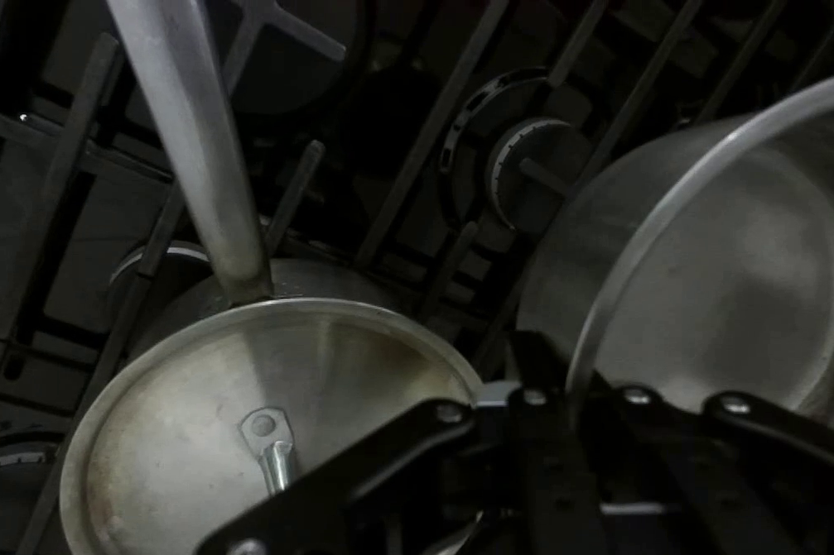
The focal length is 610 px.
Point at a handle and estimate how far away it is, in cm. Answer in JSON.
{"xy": [162, 26], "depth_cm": 18.5}
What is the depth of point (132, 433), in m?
0.246
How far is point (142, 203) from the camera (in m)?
0.343
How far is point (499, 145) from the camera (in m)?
0.402
